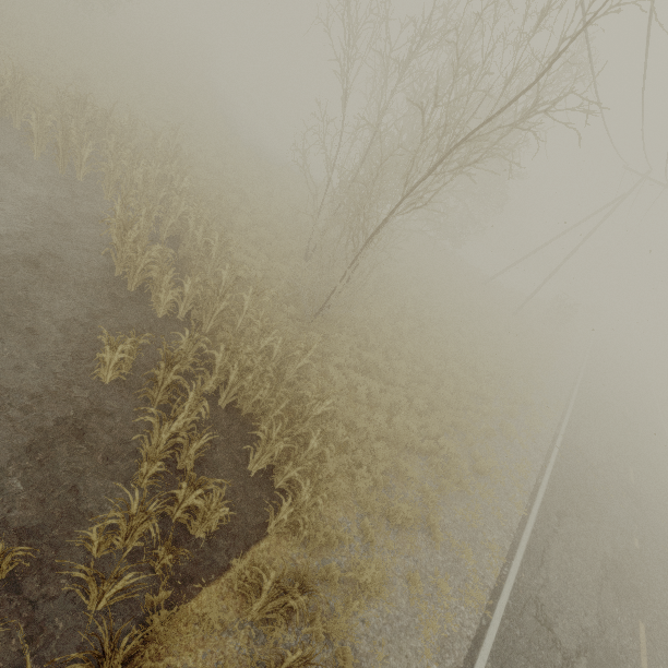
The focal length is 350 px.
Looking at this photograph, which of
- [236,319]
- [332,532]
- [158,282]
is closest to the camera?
[332,532]

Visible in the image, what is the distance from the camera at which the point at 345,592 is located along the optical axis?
6.78 m

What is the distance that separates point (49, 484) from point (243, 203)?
1422 cm

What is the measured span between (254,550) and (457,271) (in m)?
27.3

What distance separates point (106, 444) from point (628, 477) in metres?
21.6

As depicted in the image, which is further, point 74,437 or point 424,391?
point 424,391

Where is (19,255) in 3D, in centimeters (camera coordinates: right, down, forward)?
(-780, -194, 856)

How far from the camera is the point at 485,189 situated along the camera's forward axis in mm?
28409

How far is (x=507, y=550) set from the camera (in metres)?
9.71

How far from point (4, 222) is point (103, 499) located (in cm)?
804

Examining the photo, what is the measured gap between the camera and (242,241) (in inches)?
559

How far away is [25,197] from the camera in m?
10.1

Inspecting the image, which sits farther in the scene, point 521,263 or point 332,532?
point 521,263

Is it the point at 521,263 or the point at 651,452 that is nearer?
the point at 651,452

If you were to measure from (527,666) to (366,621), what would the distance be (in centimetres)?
391

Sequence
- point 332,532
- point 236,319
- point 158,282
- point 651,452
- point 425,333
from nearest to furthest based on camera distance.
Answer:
1. point 332,532
2. point 158,282
3. point 236,319
4. point 425,333
5. point 651,452

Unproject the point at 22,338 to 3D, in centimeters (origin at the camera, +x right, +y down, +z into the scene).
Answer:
(-648, 10, 719)

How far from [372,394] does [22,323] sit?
9333 millimetres

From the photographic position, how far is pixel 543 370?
22.3m

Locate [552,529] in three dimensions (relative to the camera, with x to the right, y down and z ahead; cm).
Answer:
(693, 621, 1117)

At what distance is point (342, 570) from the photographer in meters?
7.04

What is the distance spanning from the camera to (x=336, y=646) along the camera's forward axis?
6.07 metres
